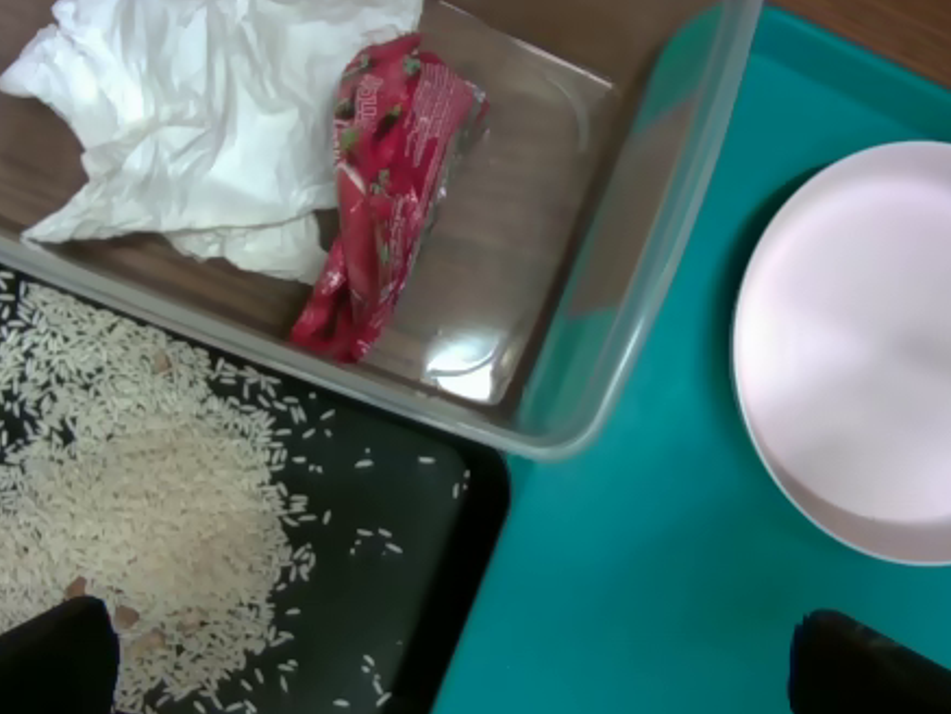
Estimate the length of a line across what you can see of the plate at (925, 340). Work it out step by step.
Physical span ≈ 18.8 cm
Edge pixels: (924, 142), (924, 562)
Span in pixels = 562 − 142 = 420 px
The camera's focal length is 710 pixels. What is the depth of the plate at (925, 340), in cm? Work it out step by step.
Distance = focal length × physical span ÷ span in pixels = 710 × 18.8 ÷ 420 = 31.8 cm
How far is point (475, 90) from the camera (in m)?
0.275
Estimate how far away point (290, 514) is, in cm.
29.4
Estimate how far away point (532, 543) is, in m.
0.306
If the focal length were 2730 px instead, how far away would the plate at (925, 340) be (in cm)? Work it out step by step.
Distance = focal length × physical span ÷ span in pixels = 2730 × 18.8 ÷ 420 = 122.2 cm
